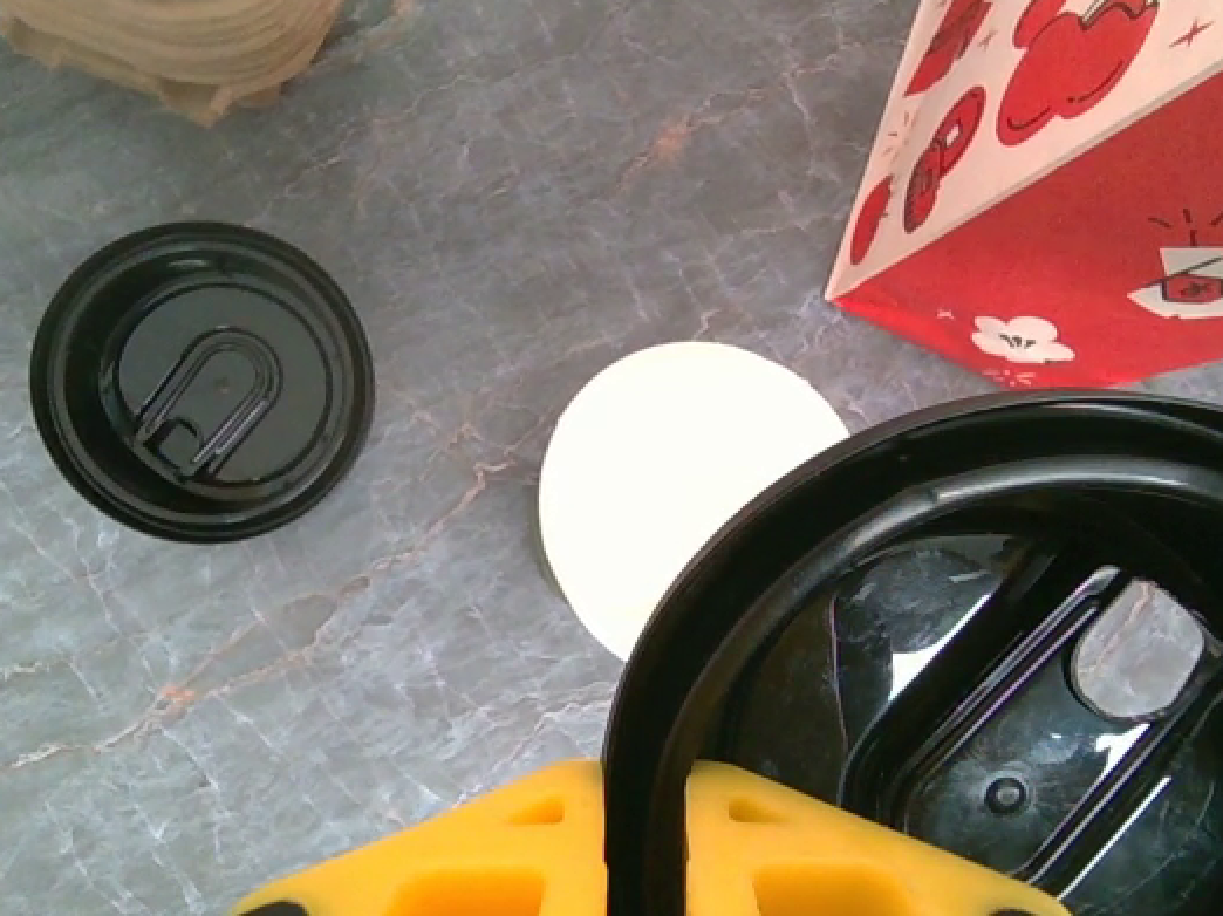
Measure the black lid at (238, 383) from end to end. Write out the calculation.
True size: about 8.9 cm
Endpoints: (31, 383), (371, 383)
Apparent size = 371 - 31 = 340 px
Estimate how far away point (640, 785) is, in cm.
8.7
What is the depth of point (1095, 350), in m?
0.32
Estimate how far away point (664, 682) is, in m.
0.09
